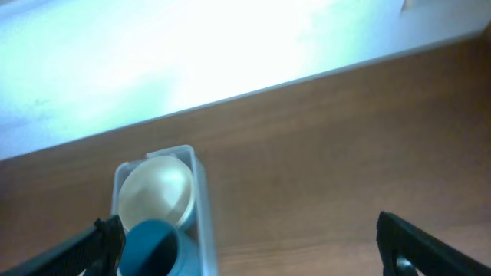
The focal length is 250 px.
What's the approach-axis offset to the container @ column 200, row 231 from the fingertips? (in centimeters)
26.0
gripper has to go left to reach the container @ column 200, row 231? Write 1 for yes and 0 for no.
1
